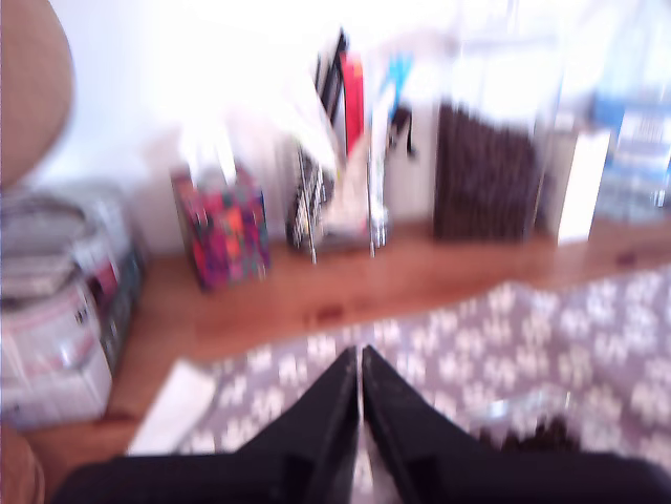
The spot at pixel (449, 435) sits 84 millimeters from the camera.
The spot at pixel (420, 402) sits 97 millimeters from the camera.
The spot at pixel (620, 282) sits 534 millimeters from the camera.
